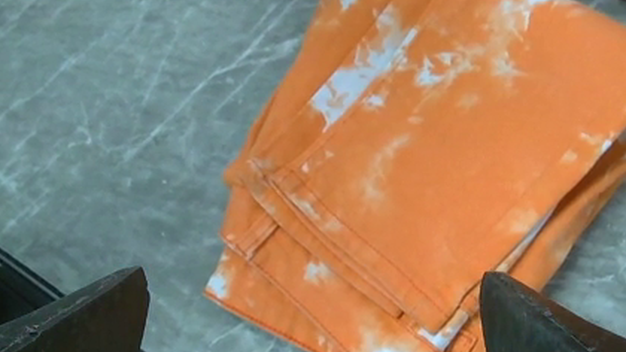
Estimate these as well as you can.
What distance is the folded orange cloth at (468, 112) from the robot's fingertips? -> roughly 26.1 centimetres
